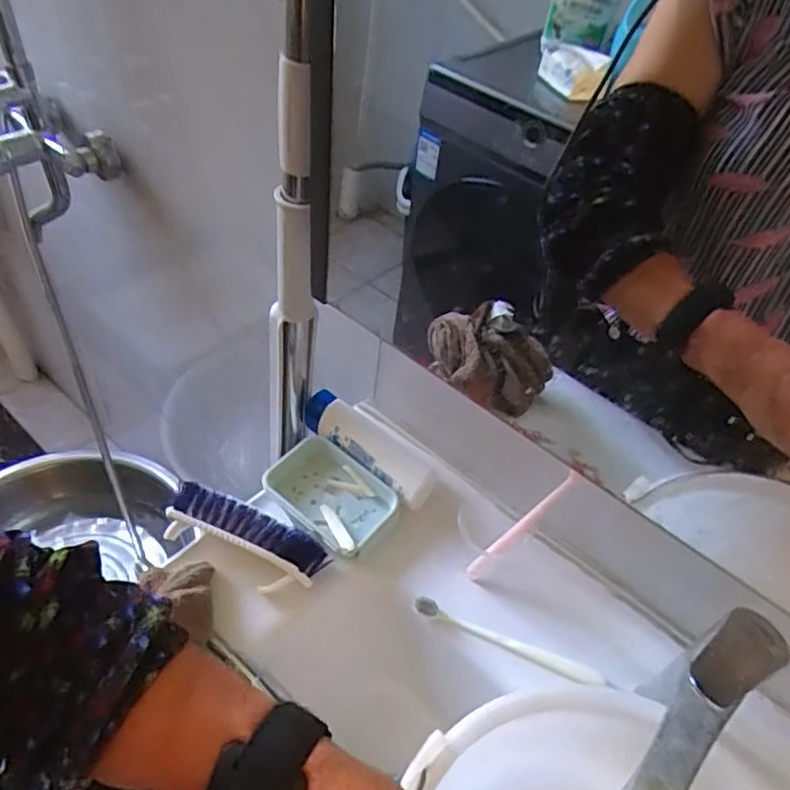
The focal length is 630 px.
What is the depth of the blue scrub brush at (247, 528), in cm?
58.0
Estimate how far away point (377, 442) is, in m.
0.639
